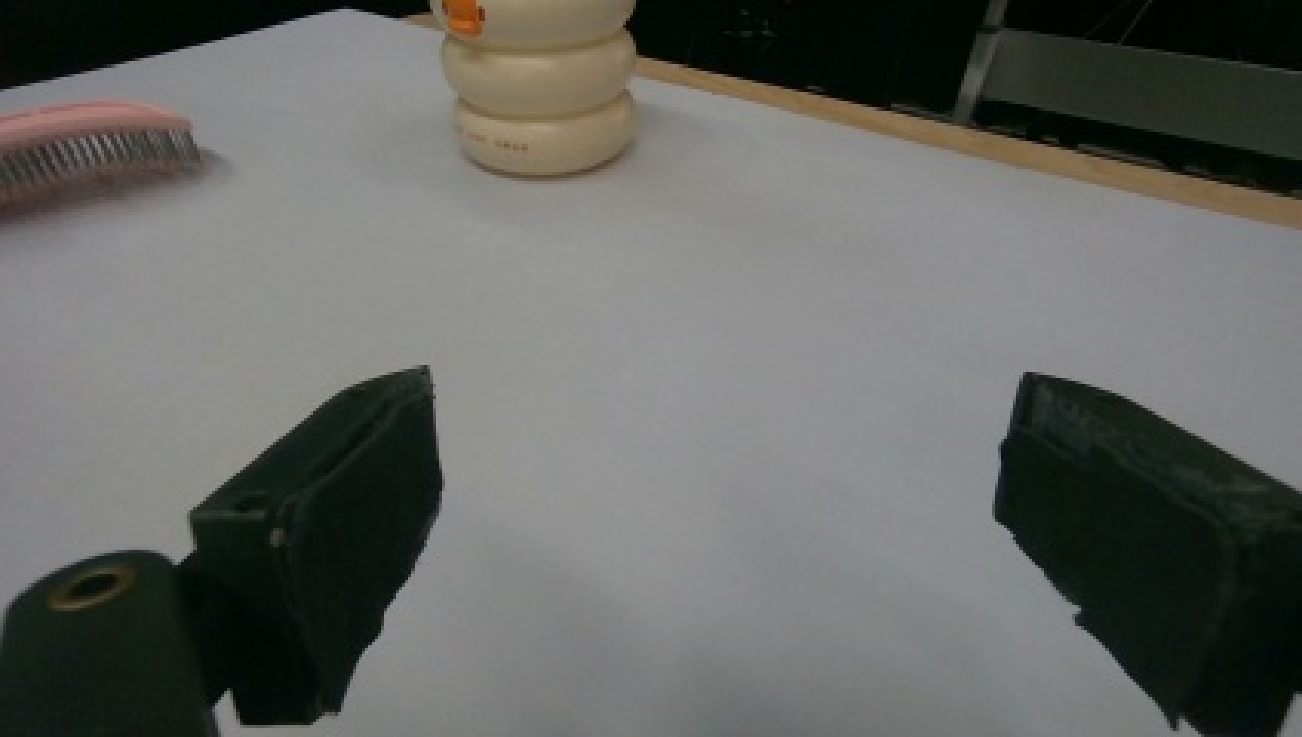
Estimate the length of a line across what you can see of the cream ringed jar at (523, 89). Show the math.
Actual size ≈ 8.9 cm
Edges: (452, 89), (627, 89)
Size in the image = 627 - 452 = 175 px
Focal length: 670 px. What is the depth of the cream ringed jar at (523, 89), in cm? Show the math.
Distance from the camera = focal length × actual size / size in the image = 670 × 8.9 / 175 = 34.1 cm
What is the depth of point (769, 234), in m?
0.315
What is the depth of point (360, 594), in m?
0.070
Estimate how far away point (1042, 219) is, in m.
0.326
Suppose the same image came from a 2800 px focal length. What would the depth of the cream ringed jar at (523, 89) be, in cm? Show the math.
Distance from the camera = focal length × actual size / size in the image = 2800 × 8.9 / 175 = 142.4 cm
